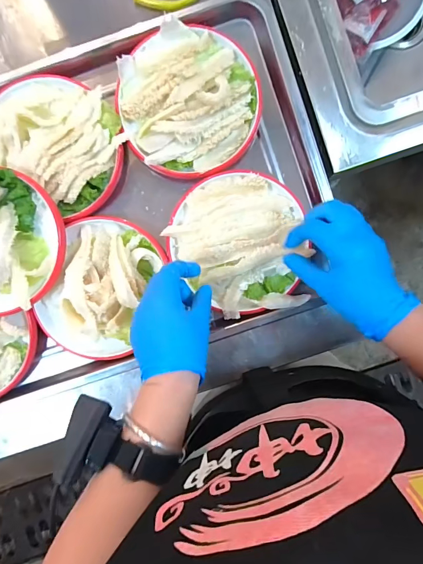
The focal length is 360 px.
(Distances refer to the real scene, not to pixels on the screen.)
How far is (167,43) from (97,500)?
478mm

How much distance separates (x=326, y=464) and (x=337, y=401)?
8.2 cm

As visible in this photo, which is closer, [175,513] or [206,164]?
[175,513]

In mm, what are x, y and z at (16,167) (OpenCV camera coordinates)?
(-233, -136, 434)

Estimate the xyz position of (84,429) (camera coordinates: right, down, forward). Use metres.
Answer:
(-0.109, 0.126, 0.312)

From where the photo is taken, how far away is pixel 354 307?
0.361 meters

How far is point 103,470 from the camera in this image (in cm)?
30.5

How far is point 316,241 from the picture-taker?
1.220ft

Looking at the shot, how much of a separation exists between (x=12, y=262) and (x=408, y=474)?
41.6 centimetres

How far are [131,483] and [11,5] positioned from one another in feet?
1.895

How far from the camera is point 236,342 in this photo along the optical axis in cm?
47.3

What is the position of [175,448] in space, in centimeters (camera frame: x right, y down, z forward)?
(-3.1, 14.6, 32.0)

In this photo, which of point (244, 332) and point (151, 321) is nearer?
point (151, 321)

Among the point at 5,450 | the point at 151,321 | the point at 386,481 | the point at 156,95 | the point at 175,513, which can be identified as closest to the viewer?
the point at 386,481

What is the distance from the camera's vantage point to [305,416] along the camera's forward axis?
10.48 inches

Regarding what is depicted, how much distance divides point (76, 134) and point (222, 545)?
17.09 inches

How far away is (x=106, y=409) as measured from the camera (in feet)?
1.073

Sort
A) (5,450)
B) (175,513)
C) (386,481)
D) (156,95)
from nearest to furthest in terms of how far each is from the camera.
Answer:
(386,481) → (175,513) → (156,95) → (5,450)

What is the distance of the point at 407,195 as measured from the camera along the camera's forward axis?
46.12 inches

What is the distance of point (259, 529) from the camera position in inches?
6.79

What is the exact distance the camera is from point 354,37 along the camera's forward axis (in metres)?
0.606

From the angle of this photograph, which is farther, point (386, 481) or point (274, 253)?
point (274, 253)

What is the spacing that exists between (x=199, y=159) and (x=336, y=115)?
0.186 m
